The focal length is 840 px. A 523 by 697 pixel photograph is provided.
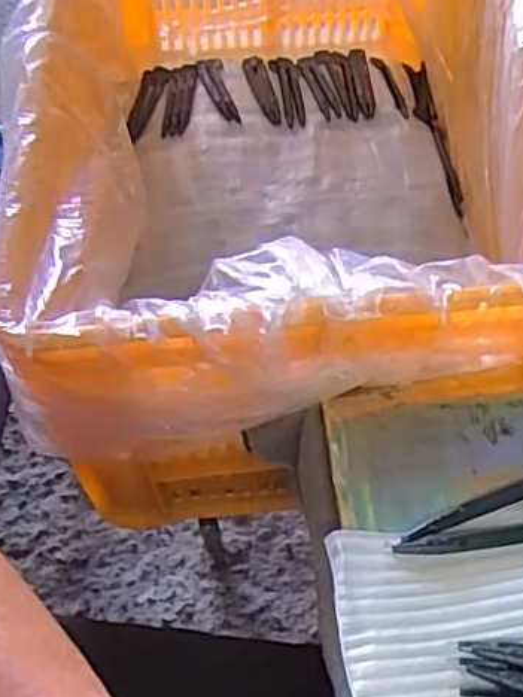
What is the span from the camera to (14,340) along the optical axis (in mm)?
428

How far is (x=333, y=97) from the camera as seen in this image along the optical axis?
76.0 centimetres

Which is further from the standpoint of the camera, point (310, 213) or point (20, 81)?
point (310, 213)

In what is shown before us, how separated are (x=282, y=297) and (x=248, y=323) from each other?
0.022m

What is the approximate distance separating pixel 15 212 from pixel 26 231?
13 mm

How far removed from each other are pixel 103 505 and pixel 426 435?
29.8 cm

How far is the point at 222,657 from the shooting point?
1.538ft

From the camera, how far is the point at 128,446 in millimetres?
504

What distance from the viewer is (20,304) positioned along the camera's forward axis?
1.440 feet

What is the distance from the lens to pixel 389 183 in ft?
2.352

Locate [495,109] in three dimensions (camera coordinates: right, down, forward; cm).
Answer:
(16.4, -16.7, 58.7)

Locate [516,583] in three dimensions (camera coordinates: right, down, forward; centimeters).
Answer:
(11.5, 10.6, 38.0)

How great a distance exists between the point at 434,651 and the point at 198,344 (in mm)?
183

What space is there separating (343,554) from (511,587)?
78 mm

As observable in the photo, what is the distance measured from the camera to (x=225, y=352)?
43.7 centimetres

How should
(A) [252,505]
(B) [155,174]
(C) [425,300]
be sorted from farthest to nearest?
(B) [155,174]
(A) [252,505]
(C) [425,300]

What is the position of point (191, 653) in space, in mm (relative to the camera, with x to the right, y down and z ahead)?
(-39, 168, 469)

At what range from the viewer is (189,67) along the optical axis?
2.602 feet

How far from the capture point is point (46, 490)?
990mm

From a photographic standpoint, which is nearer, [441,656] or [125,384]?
[441,656]

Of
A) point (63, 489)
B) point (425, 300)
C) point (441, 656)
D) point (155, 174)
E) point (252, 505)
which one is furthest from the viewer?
point (63, 489)

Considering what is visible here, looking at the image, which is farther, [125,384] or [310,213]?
[310,213]

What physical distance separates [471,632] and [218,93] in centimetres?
56.3
